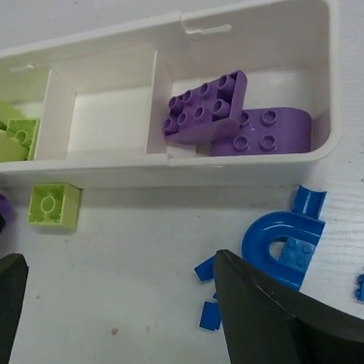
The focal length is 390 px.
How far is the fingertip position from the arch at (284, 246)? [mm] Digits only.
115
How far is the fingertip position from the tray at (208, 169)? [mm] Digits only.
92
